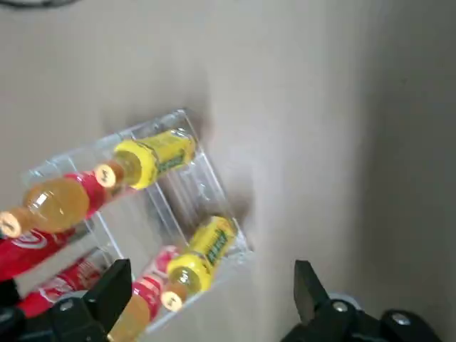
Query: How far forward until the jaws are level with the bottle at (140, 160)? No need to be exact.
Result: 215 mm
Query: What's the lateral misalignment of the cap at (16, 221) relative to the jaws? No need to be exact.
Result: 216 mm to the left
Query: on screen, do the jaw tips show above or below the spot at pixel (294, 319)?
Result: above
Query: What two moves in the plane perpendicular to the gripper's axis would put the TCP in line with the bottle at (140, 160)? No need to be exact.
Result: 114 mm to the left / 43 mm up
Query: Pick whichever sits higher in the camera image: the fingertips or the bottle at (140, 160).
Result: the bottle at (140, 160)
